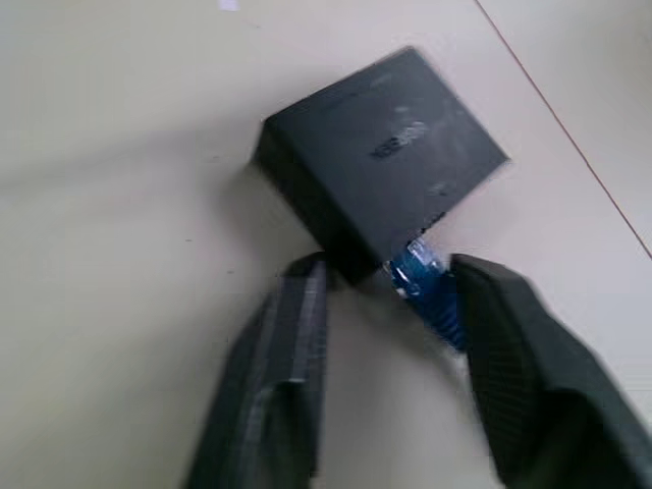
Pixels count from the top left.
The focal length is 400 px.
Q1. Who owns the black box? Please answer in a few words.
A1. Can't tell from the photo.

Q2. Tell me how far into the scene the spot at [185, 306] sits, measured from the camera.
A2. 92 mm

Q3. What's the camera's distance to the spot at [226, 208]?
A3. 103 mm

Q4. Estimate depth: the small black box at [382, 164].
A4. 98 mm

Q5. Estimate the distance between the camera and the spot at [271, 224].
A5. 105 mm

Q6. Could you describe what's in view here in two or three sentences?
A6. A black box with faint markings on top sits on a pale, off-white surface, with a shiny blue wrapped item right next to it. Two dark gripper fingers reach in from the bottom of the picture. A thin reddish line runs diagonally across the surface at the upper right.

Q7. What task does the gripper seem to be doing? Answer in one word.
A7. Grasping

